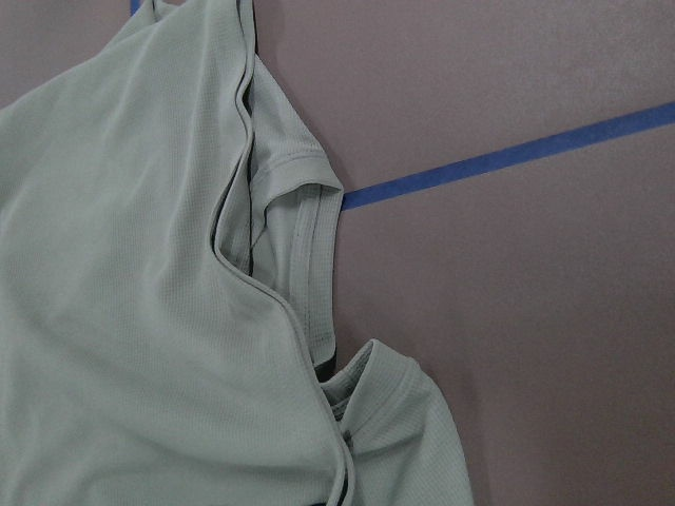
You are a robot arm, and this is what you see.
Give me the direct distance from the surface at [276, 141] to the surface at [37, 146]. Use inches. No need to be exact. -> 9 in
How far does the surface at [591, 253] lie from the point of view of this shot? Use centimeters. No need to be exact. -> 23 cm
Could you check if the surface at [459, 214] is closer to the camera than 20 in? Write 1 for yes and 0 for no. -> 1
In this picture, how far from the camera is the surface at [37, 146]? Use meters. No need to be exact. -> 0.40 m
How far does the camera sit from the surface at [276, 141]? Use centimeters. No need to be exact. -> 30 cm
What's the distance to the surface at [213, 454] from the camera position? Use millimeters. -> 279 mm
